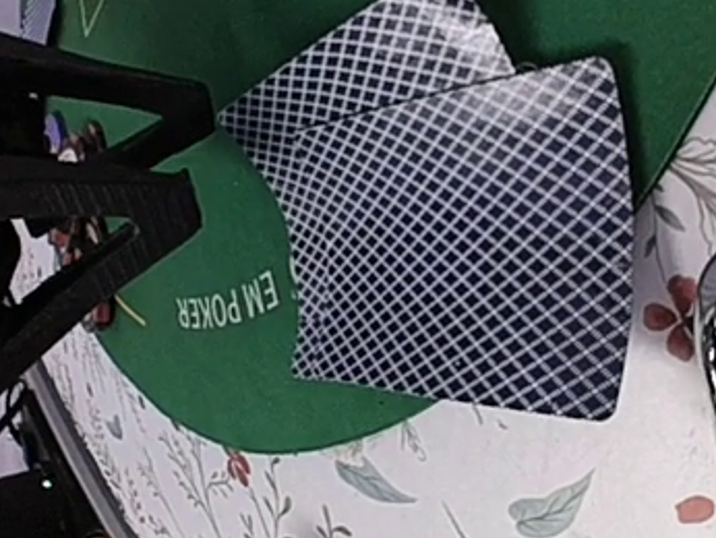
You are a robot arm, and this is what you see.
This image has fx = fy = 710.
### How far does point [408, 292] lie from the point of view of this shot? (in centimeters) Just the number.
14.6

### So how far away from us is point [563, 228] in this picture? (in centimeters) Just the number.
11.8

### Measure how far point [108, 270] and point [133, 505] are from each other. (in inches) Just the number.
9.4

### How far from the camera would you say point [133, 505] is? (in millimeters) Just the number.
354

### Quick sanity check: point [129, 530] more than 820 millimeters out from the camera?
no

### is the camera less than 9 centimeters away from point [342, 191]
no

